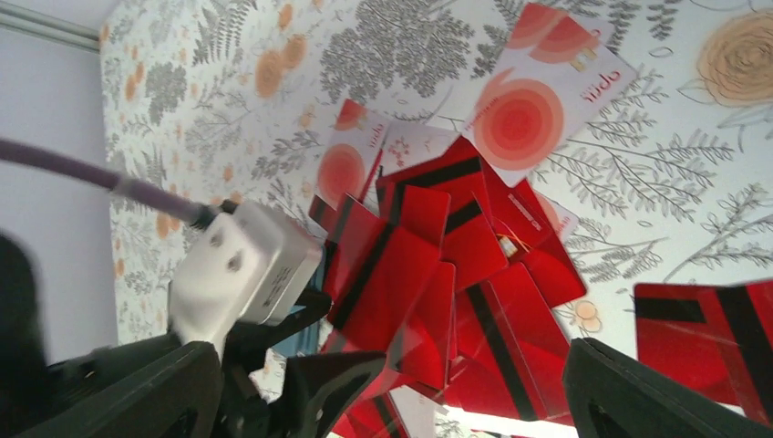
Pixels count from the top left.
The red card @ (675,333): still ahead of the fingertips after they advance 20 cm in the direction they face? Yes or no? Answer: no
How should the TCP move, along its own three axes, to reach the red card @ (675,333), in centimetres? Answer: right 13.5 cm, down 5.8 cm, forward 7.9 cm
